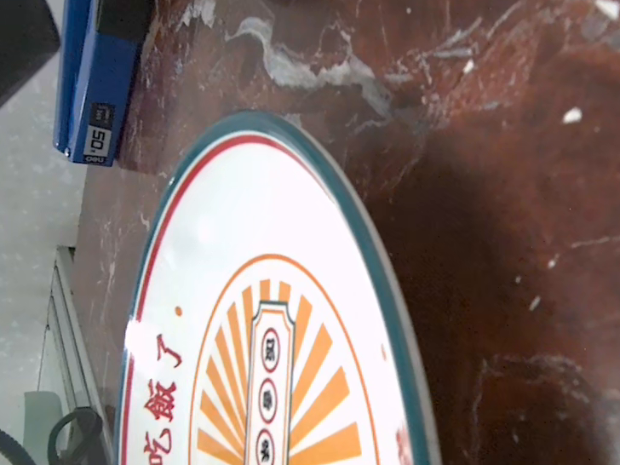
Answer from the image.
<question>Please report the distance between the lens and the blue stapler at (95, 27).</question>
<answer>It's about 35.7cm away.</answer>
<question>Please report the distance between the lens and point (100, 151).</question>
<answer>It's about 39.7cm away.</answer>
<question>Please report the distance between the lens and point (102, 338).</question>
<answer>It's about 40.9cm away.</answer>
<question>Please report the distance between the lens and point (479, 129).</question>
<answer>It's about 11.6cm away.</answer>
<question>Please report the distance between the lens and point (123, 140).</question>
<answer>It's about 39.5cm away.</answer>
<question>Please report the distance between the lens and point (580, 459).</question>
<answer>It's about 8.7cm away.</answer>
